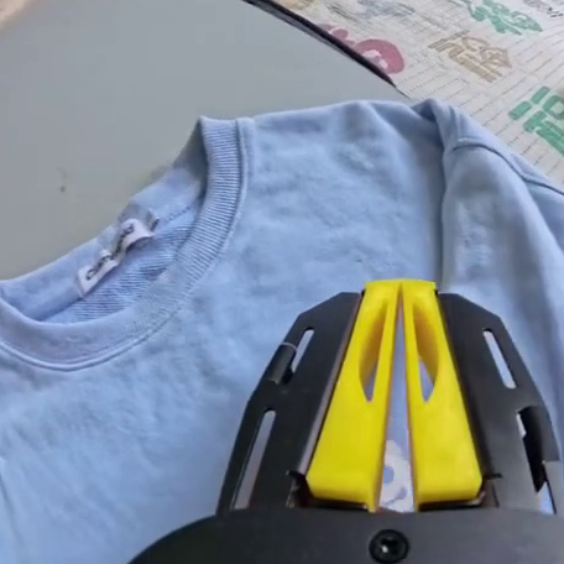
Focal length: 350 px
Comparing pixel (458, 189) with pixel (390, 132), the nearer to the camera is pixel (458, 189).
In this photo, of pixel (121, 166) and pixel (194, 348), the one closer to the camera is pixel (194, 348).
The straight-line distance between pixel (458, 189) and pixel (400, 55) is 19.8 centimetres.
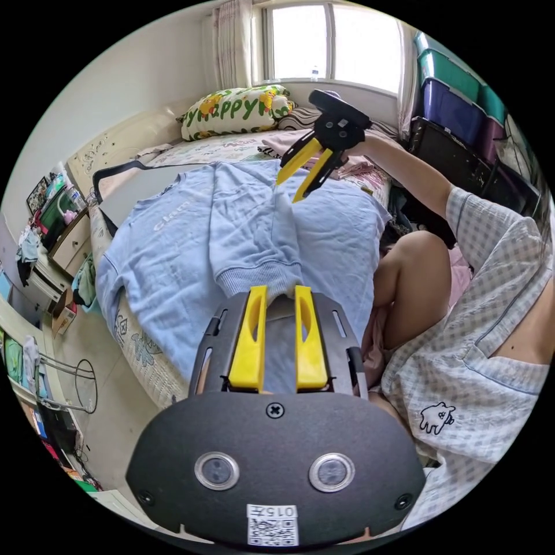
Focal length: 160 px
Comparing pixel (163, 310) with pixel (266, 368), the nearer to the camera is pixel (266, 368).
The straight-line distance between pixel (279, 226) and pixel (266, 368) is 23.5 centimetres.
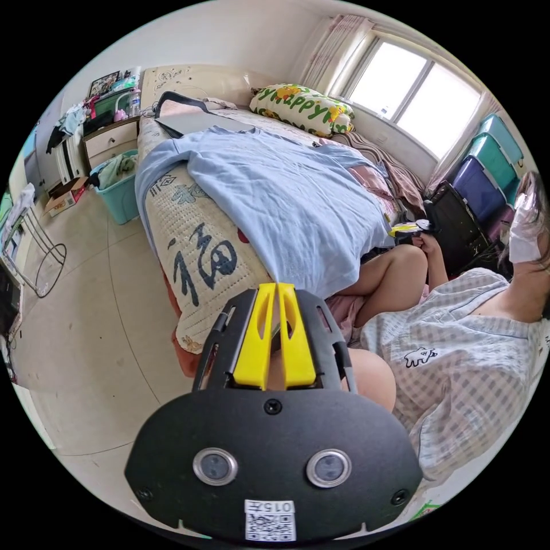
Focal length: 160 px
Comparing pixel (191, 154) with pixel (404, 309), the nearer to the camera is pixel (191, 154).
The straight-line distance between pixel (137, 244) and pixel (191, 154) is 65.2 centimetres.
